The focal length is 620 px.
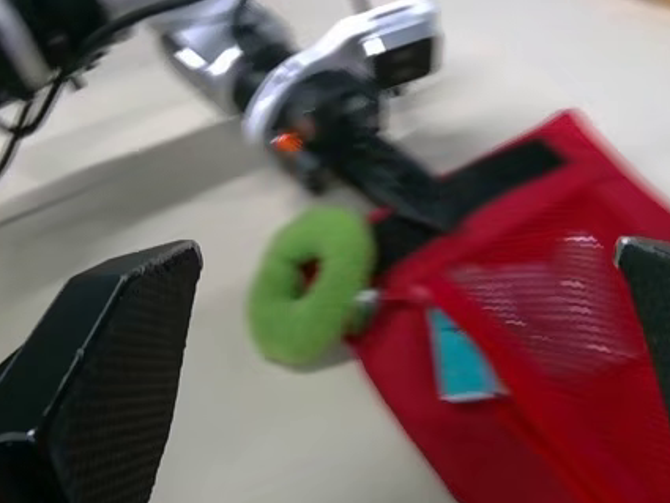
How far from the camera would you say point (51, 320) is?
71 millimetres

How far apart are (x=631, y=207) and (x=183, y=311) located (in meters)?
0.277

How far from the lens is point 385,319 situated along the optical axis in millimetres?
286

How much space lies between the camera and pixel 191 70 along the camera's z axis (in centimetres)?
35.5

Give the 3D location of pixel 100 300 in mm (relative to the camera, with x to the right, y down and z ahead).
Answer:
(-27, 6, 72)

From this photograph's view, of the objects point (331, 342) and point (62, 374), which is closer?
point (62, 374)

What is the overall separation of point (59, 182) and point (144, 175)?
0.181ft

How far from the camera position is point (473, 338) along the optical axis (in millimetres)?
266

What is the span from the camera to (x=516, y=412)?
0.822ft

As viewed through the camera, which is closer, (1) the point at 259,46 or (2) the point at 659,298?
(2) the point at 659,298

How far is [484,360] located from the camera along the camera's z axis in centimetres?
26.2

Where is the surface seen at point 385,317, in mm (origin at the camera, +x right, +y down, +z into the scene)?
(24, 30, 286)

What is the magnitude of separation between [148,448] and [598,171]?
11.89 inches

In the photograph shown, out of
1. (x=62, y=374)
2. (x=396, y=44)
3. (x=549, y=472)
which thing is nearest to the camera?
(x=62, y=374)

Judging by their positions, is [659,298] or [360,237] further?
[360,237]

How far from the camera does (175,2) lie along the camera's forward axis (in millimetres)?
317

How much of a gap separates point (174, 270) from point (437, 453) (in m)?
0.190

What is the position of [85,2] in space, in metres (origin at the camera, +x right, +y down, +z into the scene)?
(-0.125, -0.125, 0.300)

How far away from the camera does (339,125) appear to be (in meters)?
0.308

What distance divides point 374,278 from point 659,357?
202 millimetres

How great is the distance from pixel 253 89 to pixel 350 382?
16.5 cm

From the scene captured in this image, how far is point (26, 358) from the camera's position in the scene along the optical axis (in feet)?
0.215

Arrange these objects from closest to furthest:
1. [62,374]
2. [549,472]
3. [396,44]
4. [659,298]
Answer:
1. [62,374]
2. [659,298]
3. [549,472]
4. [396,44]
